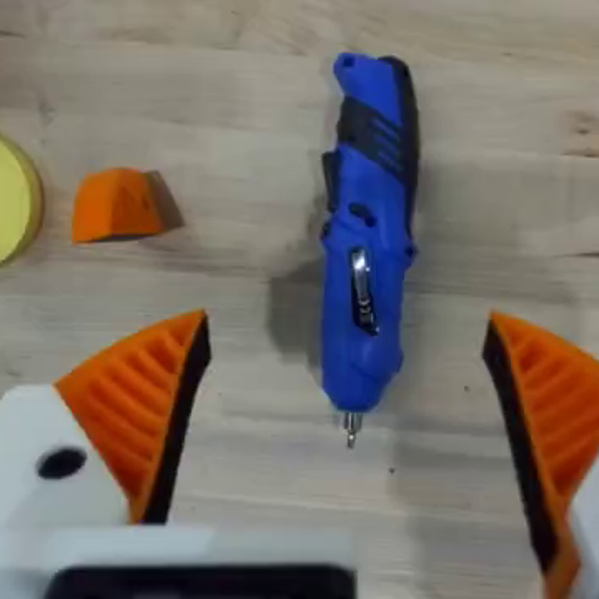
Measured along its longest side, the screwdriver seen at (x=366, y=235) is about 204 millimetres.
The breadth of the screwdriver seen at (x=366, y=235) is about 54 millimetres.
